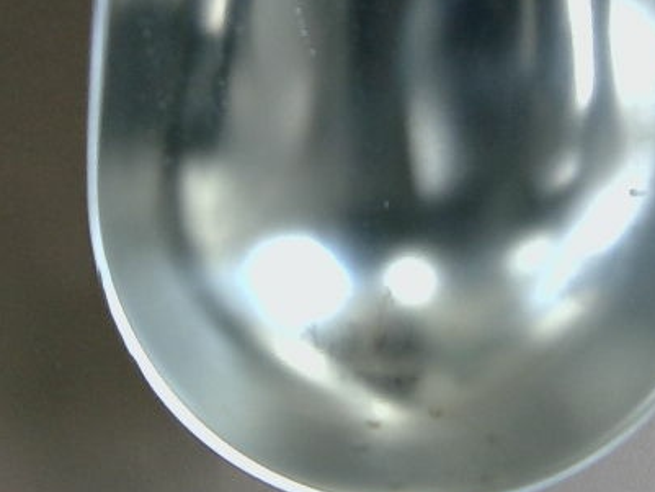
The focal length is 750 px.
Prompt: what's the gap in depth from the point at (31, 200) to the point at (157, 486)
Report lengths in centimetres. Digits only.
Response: 3.0

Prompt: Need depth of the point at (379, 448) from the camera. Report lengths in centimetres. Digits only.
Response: 12.4

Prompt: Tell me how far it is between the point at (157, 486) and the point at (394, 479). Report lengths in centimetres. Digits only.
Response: 7.1

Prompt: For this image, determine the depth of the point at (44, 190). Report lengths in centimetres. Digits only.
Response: 14.0

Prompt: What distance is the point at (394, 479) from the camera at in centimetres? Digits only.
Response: 12.1

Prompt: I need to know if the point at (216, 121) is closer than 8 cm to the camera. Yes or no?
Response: No.

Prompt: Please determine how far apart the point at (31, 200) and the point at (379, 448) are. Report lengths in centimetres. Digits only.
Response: 7.8

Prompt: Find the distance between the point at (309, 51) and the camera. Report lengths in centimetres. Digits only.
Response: 12.5

